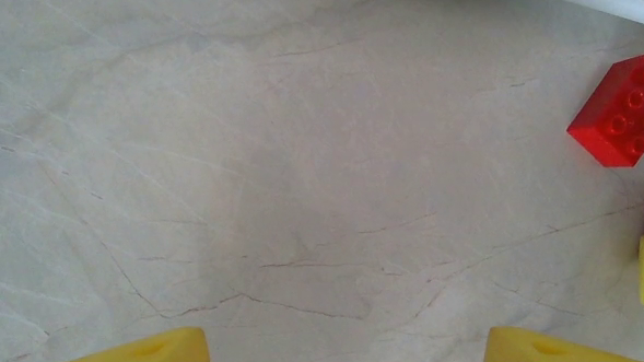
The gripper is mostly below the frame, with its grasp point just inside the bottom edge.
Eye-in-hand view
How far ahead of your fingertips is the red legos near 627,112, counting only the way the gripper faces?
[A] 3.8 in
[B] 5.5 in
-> B
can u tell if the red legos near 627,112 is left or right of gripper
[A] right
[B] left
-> A
